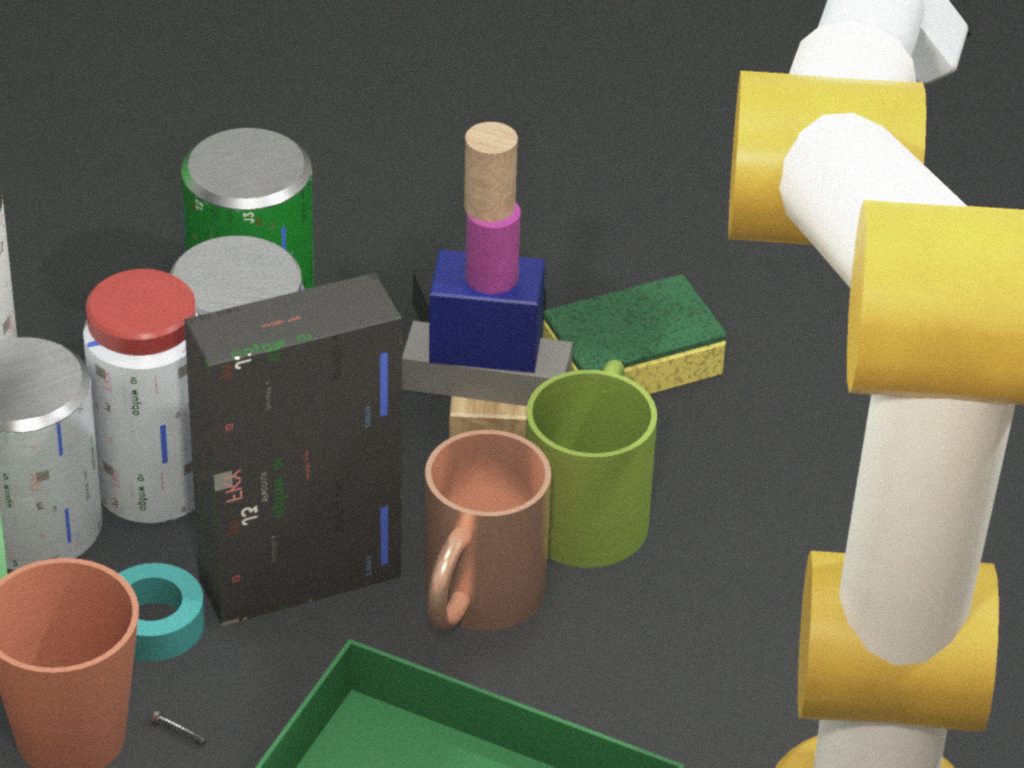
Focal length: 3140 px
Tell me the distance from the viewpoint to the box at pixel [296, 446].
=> approximately 1.60 m
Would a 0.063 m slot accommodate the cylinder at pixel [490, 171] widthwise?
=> yes
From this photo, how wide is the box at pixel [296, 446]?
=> approximately 0.11 m
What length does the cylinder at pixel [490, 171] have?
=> approximately 0.05 m
